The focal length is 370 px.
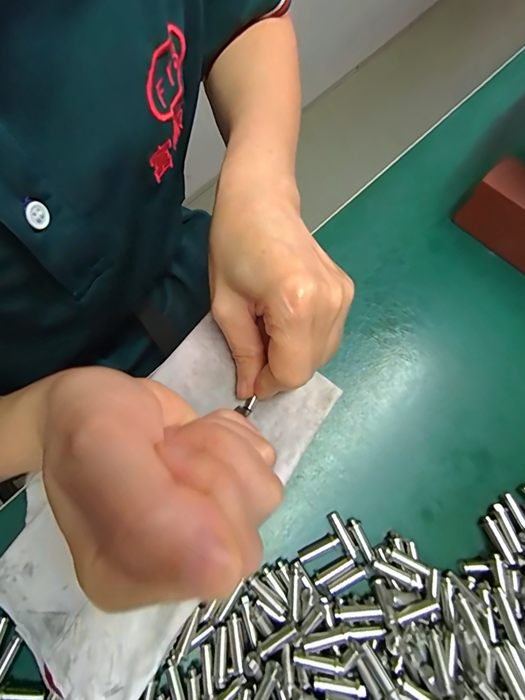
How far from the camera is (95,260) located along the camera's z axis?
0.195 meters

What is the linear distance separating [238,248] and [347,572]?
162 mm

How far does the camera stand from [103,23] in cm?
13.6

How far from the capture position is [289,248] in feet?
0.544

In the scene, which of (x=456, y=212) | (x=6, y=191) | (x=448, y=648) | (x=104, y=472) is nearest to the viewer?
(x=104, y=472)

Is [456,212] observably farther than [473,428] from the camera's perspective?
Yes

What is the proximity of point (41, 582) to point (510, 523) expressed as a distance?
227 millimetres

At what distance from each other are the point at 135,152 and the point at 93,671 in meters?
0.230

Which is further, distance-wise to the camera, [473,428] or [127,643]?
[473,428]

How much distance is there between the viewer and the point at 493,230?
0.230 meters

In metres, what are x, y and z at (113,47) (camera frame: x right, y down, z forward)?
(-0.058, -0.117, 0.142)

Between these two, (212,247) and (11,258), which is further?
(212,247)

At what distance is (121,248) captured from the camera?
8.18 inches

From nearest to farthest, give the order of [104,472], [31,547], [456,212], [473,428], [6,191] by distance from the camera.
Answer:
1. [104,472]
2. [6,191]
3. [31,547]
4. [473,428]
5. [456,212]

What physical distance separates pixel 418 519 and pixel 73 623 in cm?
17.0

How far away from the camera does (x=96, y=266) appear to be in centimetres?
19.9

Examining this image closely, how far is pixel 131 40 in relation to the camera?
0.481 ft

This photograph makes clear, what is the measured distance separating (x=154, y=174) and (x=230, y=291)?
7.7 cm

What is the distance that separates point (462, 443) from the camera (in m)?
0.205

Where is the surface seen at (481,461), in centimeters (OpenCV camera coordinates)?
(11.9, 6.1, 20.1)

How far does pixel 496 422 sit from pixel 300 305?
143 mm

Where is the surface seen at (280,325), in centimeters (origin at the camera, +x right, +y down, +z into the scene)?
(0.8, -1.0, 15.5)

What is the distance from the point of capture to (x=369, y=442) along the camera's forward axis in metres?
0.202
